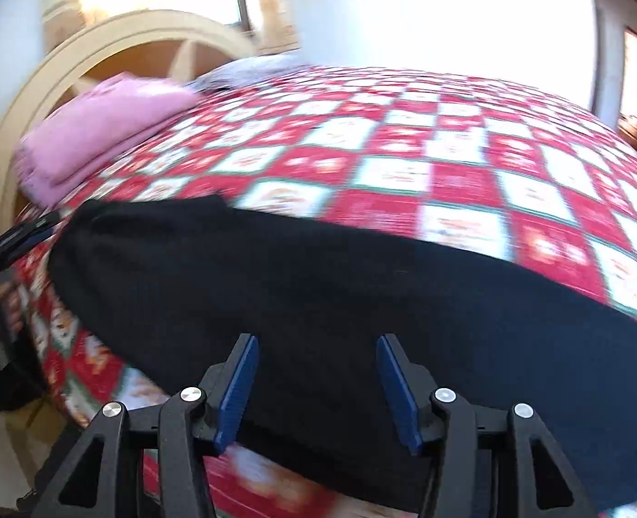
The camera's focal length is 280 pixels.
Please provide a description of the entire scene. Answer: A bed with a curved, light-coloured headboard is covered by a red and white checked bedspread, and a long piece of black fabric lies across it. Folded pink fabric rests near the headboard, and bright light enters from the background. Black gripper jaws with blue inner pads extend into the view from the bottom.
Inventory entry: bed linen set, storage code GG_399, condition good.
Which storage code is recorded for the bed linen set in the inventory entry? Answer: The recorded storage code is GG_399.
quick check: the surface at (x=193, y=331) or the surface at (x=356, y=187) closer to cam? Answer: The surface at (x=193, y=331).
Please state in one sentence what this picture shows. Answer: The picture shows a black garment or cloth spread across a bed with a red and white checked cover, with two gripper jaws in the foreground.
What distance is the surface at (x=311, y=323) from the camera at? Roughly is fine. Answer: 6 in.
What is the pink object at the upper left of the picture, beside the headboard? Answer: Folded pink fabric
